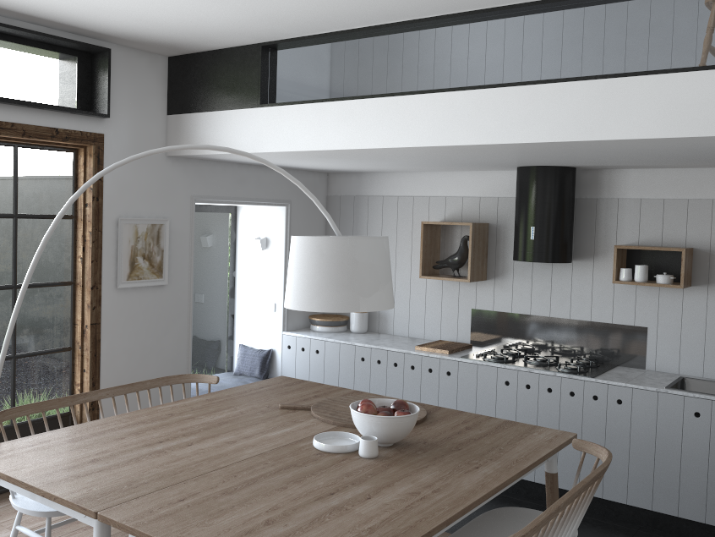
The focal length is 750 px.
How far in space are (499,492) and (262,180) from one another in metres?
3.69

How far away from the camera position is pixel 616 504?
4884 mm

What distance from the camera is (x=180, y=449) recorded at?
318 centimetres

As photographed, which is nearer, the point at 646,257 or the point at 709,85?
the point at 709,85

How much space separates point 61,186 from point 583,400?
12.1 ft

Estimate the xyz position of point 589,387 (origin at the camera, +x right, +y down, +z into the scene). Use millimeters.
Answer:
(1518, 778, 4944)

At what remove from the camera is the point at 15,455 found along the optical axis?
9.94ft

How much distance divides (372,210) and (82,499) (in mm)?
4291

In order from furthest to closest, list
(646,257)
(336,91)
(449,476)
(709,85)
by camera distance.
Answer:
(646,257)
(336,91)
(709,85)
(449,476)

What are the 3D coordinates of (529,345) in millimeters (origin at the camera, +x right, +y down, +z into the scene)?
(1316, 587, 5764)

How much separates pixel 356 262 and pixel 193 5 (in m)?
1.91

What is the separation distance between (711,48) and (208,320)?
14.9 feet

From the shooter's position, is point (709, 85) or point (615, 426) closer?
point (709, 85)

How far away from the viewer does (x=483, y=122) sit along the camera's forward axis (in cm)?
385

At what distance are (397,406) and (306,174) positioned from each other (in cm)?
353

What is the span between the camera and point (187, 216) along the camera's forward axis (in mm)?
5450

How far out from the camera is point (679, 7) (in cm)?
337

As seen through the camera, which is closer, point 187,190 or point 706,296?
point 706,296

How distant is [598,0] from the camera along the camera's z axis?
3.57 meters

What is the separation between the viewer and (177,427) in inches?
138

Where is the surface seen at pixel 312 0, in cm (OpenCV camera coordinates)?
(-23, -136, 374)

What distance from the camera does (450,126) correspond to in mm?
3961

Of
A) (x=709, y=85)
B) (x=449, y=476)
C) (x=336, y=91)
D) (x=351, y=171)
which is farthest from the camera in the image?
(x=351, y=171)
